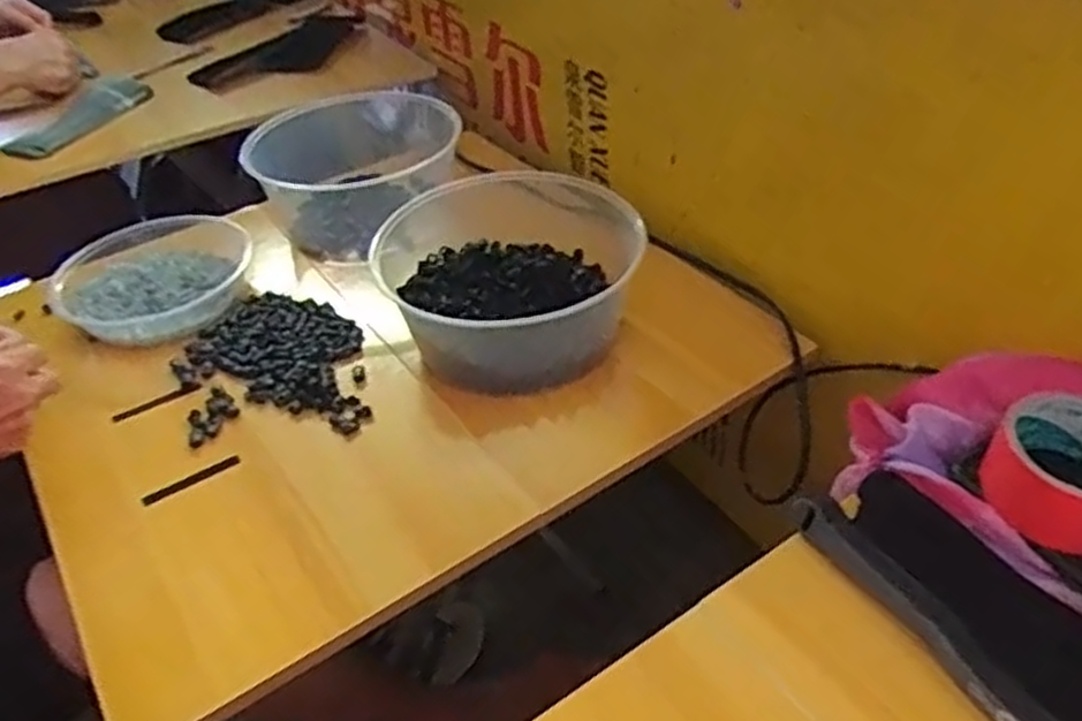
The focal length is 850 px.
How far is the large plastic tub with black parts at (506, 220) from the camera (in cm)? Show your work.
Endpoints: (367, 259), (642, 259)
Physical size ≈ 24.9 cm
Apparent size = 642 - 367 = 275 px
Depth = focal length * physical size / apparent size = 850 * 24.9 / 275 = 77.0 cm
